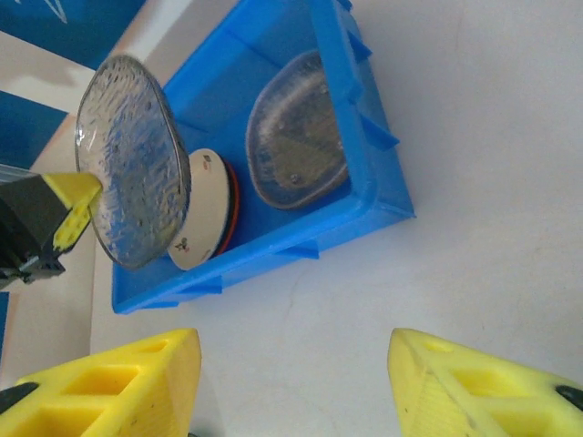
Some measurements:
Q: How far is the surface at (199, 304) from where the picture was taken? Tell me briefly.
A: About 467 mm from the camera.
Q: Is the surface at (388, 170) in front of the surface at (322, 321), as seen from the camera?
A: yes
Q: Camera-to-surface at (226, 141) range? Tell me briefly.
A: That's 472 mm.
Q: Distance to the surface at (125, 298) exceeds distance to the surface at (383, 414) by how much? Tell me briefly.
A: Something like 146 mm.
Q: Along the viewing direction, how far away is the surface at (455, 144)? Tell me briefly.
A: The camera is 271 mm from the surface at (455, 144).
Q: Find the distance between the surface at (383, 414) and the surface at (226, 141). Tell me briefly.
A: Somewhere around 357 mm.
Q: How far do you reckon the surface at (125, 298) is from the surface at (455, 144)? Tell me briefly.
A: approx 388 mm
